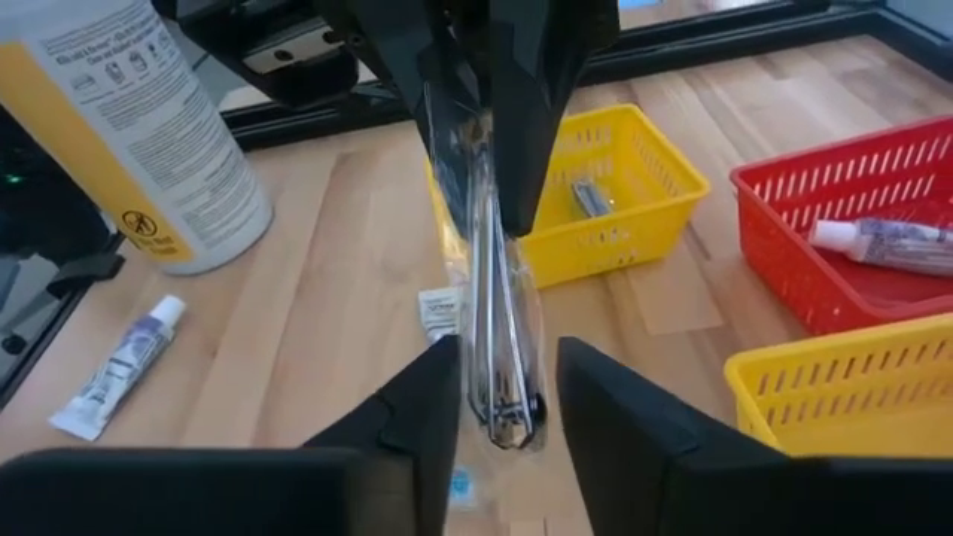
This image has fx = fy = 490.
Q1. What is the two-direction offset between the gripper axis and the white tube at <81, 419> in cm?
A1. 25.3 left, 13.6 down

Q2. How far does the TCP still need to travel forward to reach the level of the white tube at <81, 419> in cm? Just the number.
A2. 15.1

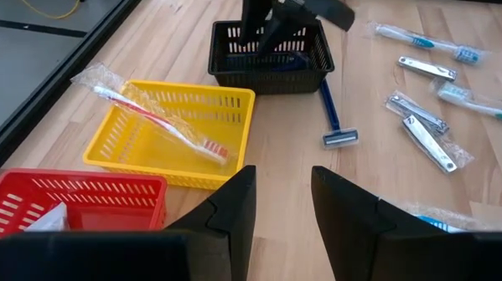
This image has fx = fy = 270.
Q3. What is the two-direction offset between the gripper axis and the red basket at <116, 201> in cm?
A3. 15.6 left, 10.2 down

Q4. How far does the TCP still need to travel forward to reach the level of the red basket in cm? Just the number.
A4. 13.4

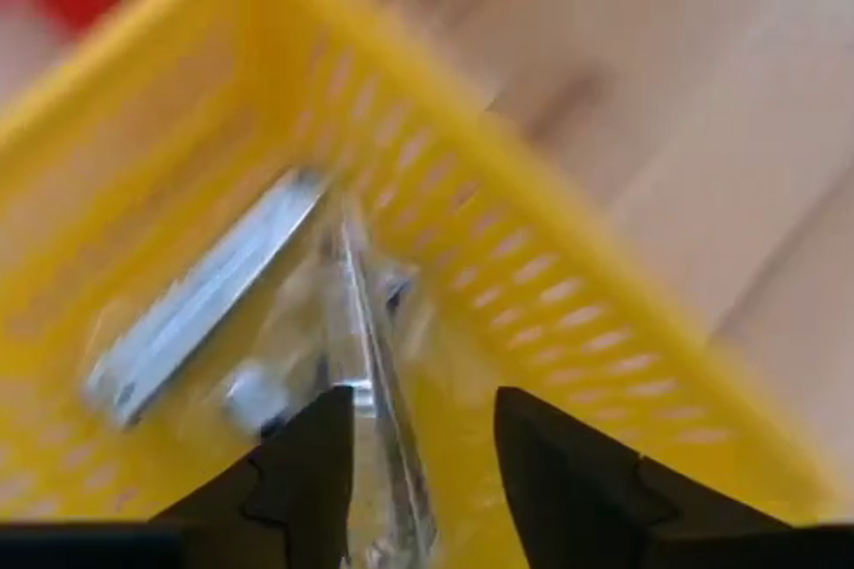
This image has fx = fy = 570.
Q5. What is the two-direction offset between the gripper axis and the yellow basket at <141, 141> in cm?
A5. 6.2 left, 5.0 up

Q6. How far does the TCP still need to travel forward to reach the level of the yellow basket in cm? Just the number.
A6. 3.2

